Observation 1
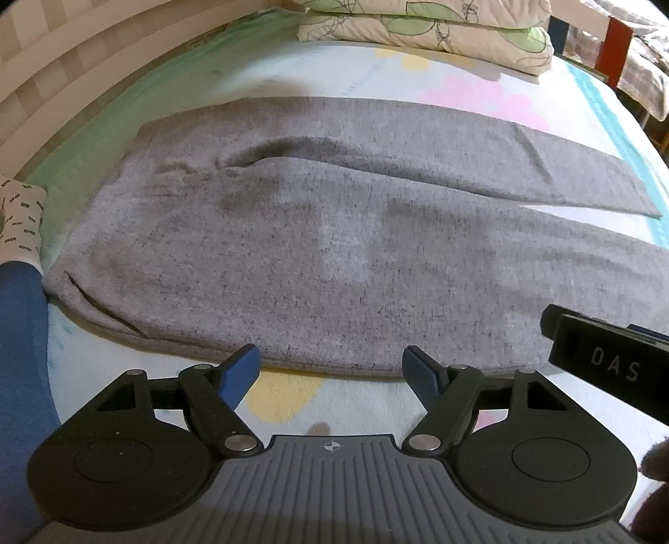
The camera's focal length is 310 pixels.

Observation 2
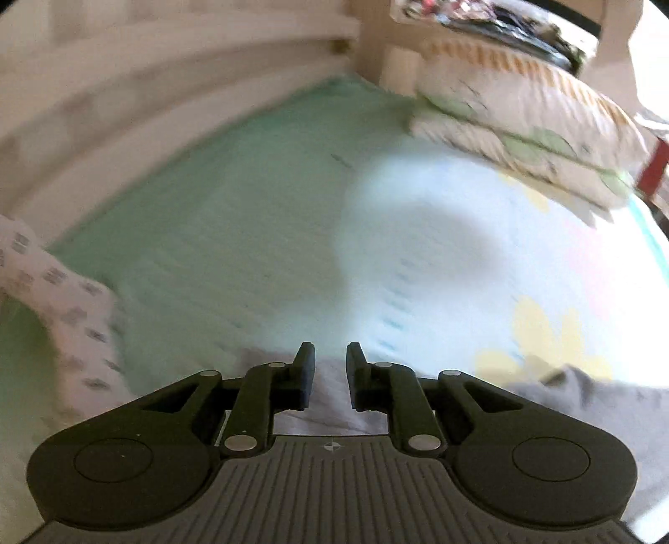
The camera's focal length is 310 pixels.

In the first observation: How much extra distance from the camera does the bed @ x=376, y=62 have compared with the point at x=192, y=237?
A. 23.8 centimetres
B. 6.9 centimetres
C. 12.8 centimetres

A.

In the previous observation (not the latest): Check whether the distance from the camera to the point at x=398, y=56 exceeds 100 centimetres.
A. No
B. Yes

A.

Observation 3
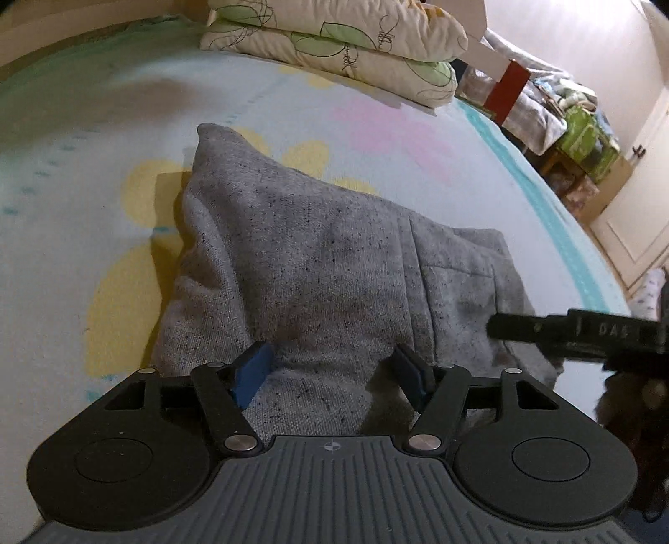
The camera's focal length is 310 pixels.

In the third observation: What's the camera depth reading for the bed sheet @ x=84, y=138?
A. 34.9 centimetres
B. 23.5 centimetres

B.

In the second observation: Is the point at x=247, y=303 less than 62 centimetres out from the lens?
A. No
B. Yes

B.

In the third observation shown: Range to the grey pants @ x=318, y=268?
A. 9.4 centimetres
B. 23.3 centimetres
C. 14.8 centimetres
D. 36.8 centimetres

C.

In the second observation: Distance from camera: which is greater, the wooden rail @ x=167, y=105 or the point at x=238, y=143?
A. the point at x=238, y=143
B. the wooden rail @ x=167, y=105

A.

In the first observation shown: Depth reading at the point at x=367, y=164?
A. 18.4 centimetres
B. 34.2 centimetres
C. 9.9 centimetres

B.

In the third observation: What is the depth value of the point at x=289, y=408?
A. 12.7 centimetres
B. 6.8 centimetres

A.

